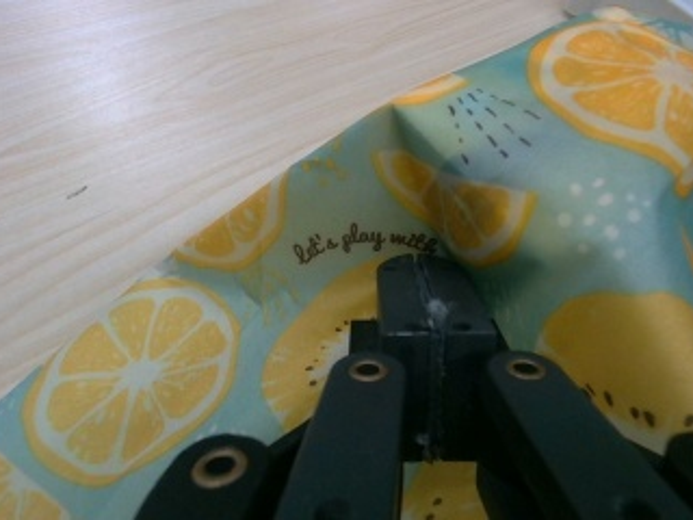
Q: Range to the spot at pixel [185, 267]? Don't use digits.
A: one hundred seventy-one millimetres
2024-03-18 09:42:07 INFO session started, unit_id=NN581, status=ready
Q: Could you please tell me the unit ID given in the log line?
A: The unit ID is NN581.
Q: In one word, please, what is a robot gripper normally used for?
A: Grasping
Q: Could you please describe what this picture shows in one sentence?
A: A black gripper is positioned over a blue-green fabric-like item printed with yellow and orange fruit, lying on a light wood-grain surface.
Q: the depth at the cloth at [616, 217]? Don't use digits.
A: seventy-eight millimetres
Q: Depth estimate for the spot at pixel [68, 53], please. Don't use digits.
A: two hundred fifty-six millimetres
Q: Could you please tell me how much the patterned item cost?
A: I can't tell from the photo.
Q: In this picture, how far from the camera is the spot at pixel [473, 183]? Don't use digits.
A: eighty-nine millimetres
